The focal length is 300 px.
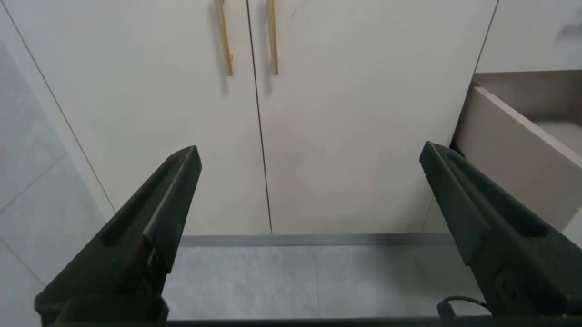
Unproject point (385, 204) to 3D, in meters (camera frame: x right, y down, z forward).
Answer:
(0.232, 0.094, 0.752)

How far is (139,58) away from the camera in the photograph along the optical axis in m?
0.529

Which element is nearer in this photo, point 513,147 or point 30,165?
point 513,147

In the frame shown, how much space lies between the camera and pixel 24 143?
21.74 inches

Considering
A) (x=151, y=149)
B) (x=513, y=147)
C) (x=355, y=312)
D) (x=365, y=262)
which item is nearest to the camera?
(x=513, y=147)

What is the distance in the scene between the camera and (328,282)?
805 millimetres

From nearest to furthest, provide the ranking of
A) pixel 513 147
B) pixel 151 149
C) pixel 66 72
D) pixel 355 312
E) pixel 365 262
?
pixel 513 147
pixel 66 72
pixel 151 149
pixel 355 312
pixel 365 262

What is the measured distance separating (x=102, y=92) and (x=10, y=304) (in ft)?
1.400

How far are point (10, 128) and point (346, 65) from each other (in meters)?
0.616

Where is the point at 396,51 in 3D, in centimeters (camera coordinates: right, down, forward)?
(18.2, -20.5, 52.5)

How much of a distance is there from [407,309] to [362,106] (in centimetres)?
52.0

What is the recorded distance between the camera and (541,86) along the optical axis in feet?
2.015

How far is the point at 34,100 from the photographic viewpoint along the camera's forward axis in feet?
1.865

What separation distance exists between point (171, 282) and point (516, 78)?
37.41 inches

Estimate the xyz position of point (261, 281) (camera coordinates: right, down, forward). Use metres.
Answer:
(-0.086, 0.311, 0.814)

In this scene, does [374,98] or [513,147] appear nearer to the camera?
[513,147]

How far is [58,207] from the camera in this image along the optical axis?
0.621 m

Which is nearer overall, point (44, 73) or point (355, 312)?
point (44, 73)

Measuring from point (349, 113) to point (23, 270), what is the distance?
698 millimetres

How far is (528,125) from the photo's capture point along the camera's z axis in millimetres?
455

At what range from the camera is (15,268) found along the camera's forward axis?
54.8cm

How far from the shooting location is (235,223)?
2.590 feet

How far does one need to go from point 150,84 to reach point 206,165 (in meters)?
0.205
